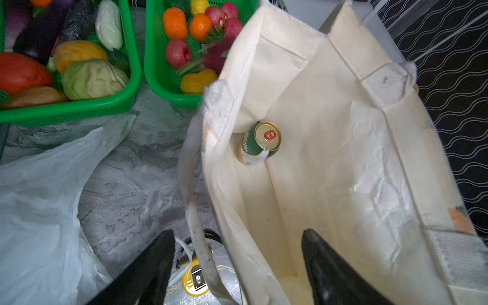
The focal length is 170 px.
Laterally, the thin white plastic bag at <51, 268> lies away from the gripper tips by 10.3 in to the left.
Laterally, the green can lies away from the gripper tips by 1.6 in to the right.
In the gripper's forward direction, the gap from the tips to the green can measures 8.2 in.
For the fingers to point right at the thin white plastic bag at <51, 268>, the wrist-cam view says move down.
The remaining forward travel before the fingers are even with the thin white plastic bag at <51, 268> is 3.2 in.
